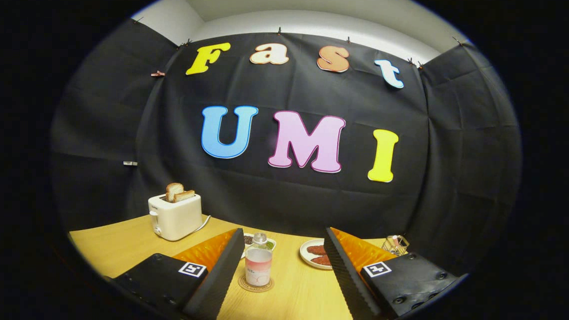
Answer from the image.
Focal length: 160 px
**Question:** What is the distance between the camera and the point at (322,195), in mm?
**Answer:** ~732 millimetres

**Question:** Which sits further from the lens, the point at (178,205) or the point at (366,139)?
**Answer:** the point at (366,139)

**Question:** I'd like the distance from the camera to the point at (266,157). (in mm)
**Answer:** ~763 millimetres

**Question:** which is nearer, the point at (307,233) or the point at (248,265)
**Answer:** the point at (248,265)

**Question:** please estimate depth for the point at (291,183)
(in mm)
**Answer:** ~747 millimetres

**Question:** If you stretched a string from the point at (266,157) straight to the point at (322,195), how long would it be, in mm?
**Answer:** ~337 millimetres

**Question:** Length of the straight line joining the point at (366,139) and the point at (178,205), in mm?
**Answer:** ~861 millimetres

